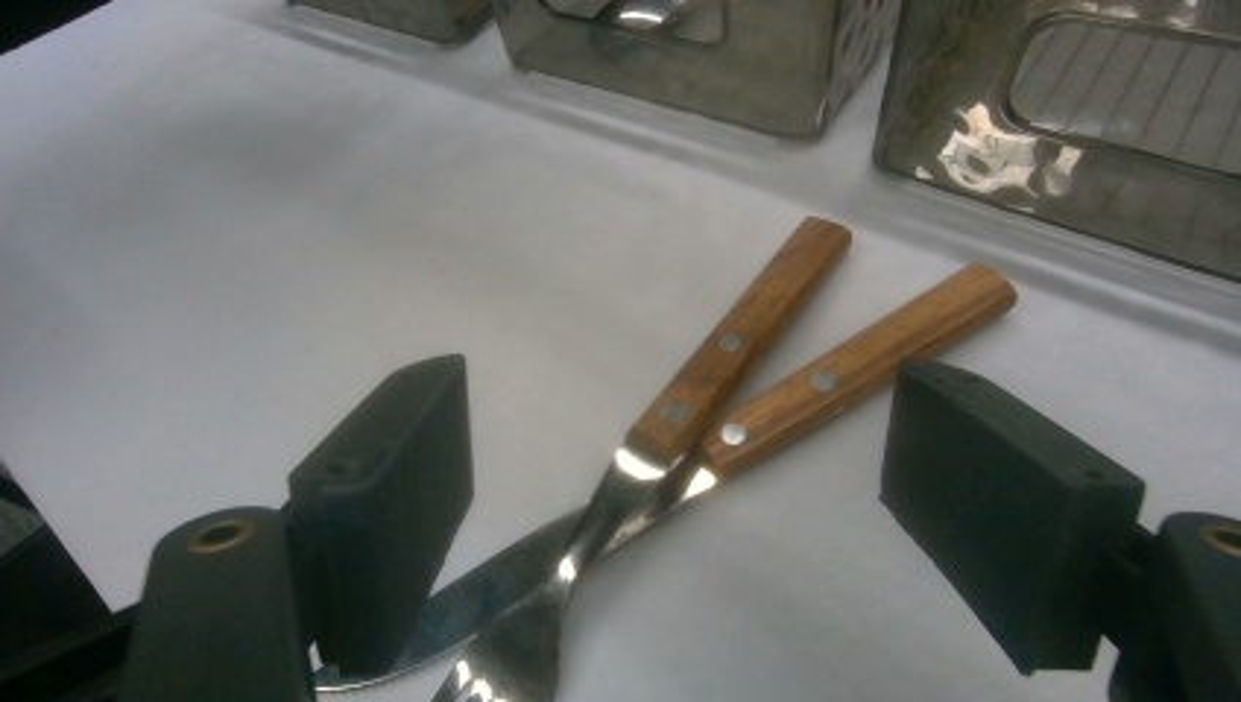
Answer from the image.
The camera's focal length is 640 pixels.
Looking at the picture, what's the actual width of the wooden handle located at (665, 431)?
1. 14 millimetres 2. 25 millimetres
1
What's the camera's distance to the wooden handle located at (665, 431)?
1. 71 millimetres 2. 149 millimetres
2
